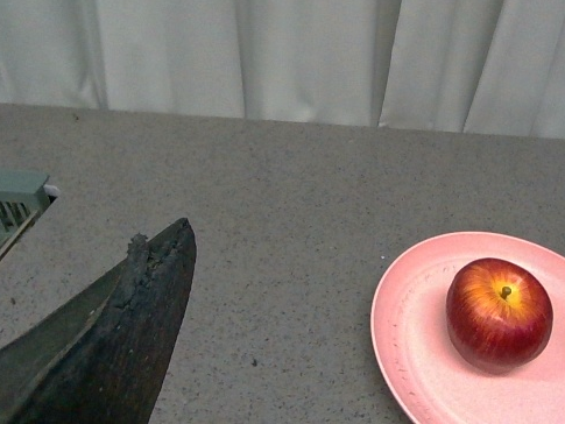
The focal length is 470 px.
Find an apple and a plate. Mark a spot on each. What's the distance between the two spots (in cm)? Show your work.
Apple: at (499, 306), depth: about 33.9 cm
Plate: at (444, 389), depth: about 35.5 cm
Difference across the image: about 7.8 cm
Depth difference = 35.5 - 33.9 = 1.6 cm
Straight-line distance = sqrt(difference across the image^2 + depth difference^2) = sqrt(7.8^2 + 1.6^2) = 8.0 cm
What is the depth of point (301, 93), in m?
0.676
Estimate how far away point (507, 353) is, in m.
0.334
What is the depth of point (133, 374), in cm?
7.6
